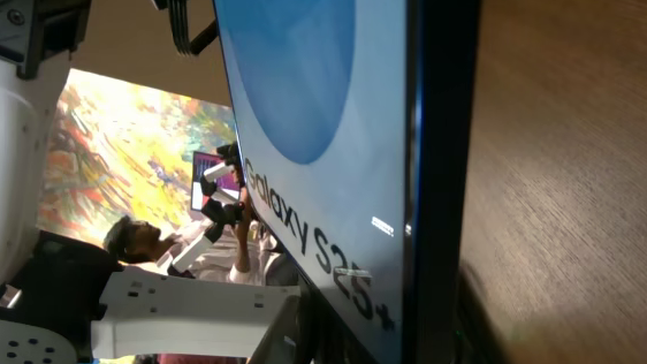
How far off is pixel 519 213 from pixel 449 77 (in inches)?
15.00

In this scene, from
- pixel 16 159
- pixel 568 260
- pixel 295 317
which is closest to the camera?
pixel 295 317

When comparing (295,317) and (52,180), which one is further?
(52,180)

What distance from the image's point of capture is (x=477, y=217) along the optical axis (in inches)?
16.86

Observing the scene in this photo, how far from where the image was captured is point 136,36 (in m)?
0.68

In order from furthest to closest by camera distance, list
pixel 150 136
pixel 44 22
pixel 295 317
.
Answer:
pixel 150 136 → pixel 44 22 → pixel 295 317

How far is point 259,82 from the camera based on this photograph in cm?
7.5

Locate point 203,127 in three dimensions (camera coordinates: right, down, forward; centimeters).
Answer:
(-79.6, -36.2, 245.1)

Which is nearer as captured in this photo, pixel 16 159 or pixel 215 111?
pixel 16 159

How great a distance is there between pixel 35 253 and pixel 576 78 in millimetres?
479

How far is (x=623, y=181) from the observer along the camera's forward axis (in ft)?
0.91

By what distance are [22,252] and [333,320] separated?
29.8cm

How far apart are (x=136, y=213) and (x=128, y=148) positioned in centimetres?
51.8

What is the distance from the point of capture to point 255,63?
7.5cm

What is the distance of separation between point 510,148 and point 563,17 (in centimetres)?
13.1

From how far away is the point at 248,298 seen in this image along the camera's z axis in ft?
1.08

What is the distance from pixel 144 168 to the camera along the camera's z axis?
251.9 cm

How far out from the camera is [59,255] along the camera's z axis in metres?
0.30

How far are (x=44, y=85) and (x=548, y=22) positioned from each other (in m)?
0.43

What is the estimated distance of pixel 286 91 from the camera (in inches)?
2.52

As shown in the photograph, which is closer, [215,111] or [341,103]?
[341,103]

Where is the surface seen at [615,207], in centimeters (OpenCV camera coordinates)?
(21.7, 1.9, 28.0)

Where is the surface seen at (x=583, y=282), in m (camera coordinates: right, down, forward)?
(0.203, 0.079, 0.294)
